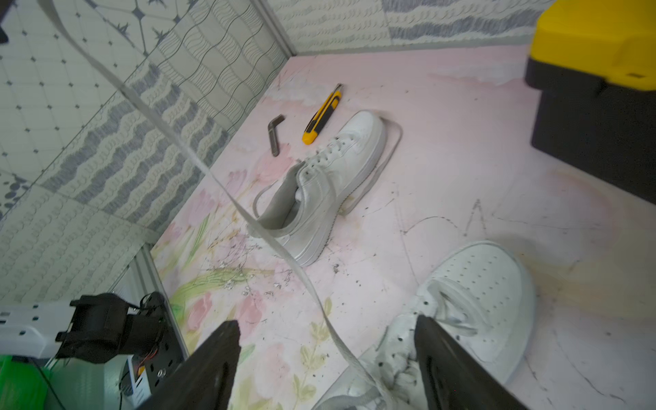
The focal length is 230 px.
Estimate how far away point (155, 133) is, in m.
0.61
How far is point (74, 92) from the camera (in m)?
0.49
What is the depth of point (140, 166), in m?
0.61
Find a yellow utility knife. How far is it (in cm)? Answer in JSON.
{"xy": [320, 117], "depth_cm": 50.4}
